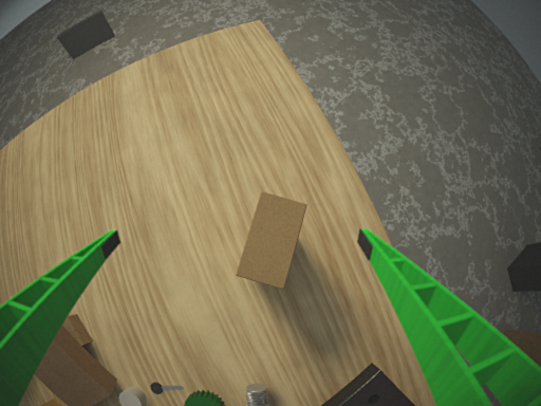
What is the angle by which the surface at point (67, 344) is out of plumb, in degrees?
1

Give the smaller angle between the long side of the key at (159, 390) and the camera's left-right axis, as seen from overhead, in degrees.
21

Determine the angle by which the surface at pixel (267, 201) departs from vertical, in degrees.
90

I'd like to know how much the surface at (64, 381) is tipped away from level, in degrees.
21

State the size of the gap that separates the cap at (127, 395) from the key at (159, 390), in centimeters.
1.7

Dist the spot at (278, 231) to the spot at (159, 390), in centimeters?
29.0

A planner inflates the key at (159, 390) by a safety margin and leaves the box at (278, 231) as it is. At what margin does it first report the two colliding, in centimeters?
18.6

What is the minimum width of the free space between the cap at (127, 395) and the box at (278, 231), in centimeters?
23.9

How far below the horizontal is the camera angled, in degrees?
76

